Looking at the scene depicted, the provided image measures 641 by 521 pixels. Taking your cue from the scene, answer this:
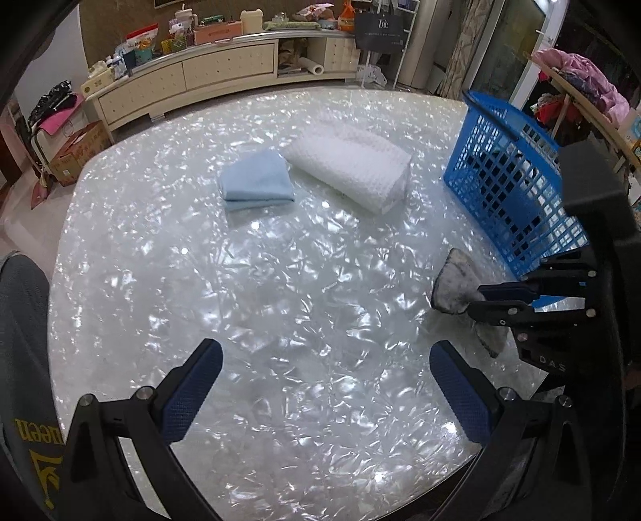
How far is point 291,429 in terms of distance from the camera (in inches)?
5.85

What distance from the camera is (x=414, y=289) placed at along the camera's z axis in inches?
8.31

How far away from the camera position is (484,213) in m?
0.24

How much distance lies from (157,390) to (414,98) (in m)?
0.63

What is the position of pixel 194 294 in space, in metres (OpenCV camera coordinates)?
(-0.110, 0.023, 0.186)

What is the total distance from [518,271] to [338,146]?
0.828ft

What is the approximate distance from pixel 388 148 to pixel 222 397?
28.7cm

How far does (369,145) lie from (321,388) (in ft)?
0.80

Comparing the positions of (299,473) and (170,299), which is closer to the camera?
(299,473)

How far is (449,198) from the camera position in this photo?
0.28 m

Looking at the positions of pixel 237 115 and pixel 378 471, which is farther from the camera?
pixel 237 115

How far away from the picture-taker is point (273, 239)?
219 mm

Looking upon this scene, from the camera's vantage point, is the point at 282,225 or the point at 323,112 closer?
the point at 282,225

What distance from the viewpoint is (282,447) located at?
0.14 m

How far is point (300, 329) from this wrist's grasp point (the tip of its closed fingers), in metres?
0.06

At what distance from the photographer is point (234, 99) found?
44.72 inches

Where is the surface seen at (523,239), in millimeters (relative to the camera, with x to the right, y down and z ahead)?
(214, -30, 198)

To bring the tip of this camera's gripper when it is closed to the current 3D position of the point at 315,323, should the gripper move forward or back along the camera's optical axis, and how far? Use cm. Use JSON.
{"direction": "forward", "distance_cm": 5.8}

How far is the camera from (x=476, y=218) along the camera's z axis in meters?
0.26

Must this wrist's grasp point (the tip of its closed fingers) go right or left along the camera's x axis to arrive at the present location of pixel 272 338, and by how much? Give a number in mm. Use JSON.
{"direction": "left", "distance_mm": 39}

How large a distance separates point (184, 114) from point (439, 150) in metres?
1.41

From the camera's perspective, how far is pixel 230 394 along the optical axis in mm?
155

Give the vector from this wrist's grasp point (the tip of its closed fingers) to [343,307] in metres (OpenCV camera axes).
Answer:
(0.016, -0.003, 0.066)

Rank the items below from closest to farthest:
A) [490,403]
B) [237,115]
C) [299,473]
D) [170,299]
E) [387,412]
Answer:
1. [490,403]
2. [299,473]
3. [387,412]
4. [170,299]
5. [237,115]

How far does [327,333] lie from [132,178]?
320 millimetres

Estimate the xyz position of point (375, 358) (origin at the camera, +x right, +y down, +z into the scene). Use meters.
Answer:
(0.040, 0.071, 0.180)

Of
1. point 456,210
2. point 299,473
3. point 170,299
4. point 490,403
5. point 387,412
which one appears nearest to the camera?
point 490,403
